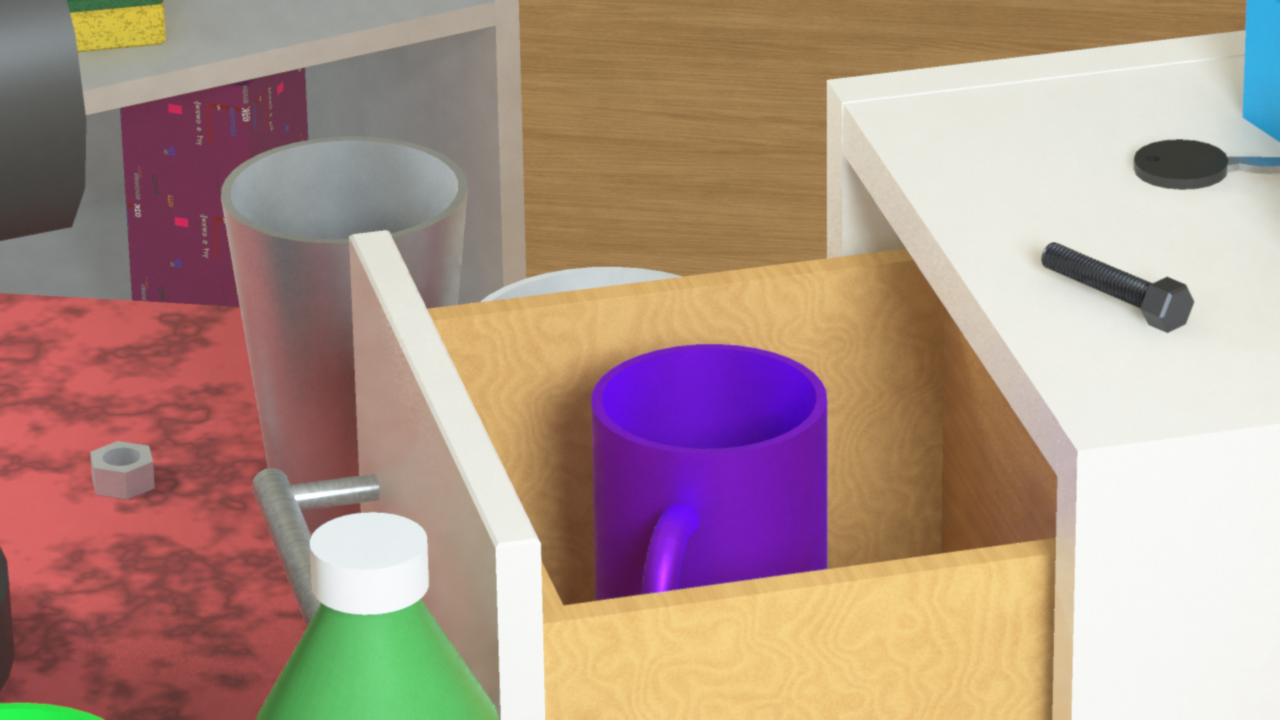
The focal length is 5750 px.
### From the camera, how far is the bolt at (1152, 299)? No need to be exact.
The bolt at (1152, 299) is at a depth of 1.6 metres.

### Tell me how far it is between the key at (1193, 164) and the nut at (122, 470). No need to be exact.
Taking depth into account, the key at (1193, 164) and the nut at (122, 470) are 0.4 metres apart.

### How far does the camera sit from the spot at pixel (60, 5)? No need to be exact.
The z-distance from the camera to the spot at pixel (60, 5) is 1.5 metres.

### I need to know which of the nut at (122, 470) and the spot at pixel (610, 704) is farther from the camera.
For the nut at (122, 470) versus the spot at pixel (610, 704), the deeper object is the nut at (122, 470).

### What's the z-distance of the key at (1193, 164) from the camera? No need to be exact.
The distance between the lens and the key at (1193, 164) is 1.7 metres.

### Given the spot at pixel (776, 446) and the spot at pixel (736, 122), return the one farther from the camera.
Looking at the spot at pixel (776, 446) and the spot at pixel (736, 122), the one further back is the spot at pixel (736, 122).

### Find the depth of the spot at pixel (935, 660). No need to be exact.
The spot at pixel (935, 660) sits 1.6 metres from the camera.

